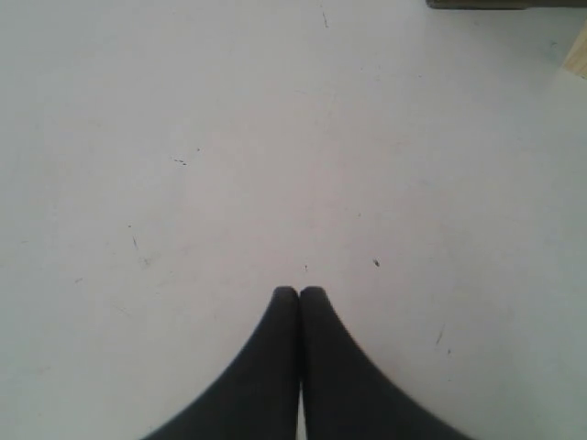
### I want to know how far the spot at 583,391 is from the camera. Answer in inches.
8.1 in

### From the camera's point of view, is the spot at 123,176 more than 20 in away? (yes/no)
No

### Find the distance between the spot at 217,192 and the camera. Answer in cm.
27.9 cm

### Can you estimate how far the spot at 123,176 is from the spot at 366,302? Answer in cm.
16.7 cm

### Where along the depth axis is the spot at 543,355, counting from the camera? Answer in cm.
21.6 cm

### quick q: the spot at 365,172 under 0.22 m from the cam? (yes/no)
No

